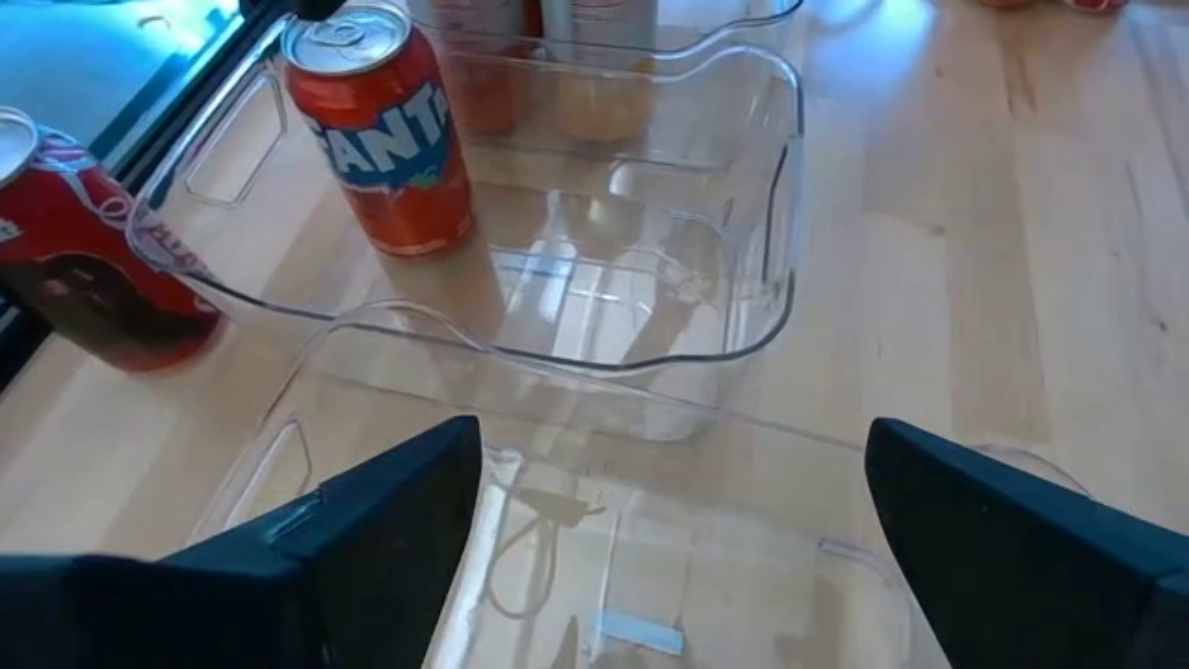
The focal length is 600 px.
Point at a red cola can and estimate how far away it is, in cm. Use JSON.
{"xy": [114, 303], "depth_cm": 26.7}
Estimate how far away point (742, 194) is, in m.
0.371
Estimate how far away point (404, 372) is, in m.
0.310
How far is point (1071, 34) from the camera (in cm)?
45.3
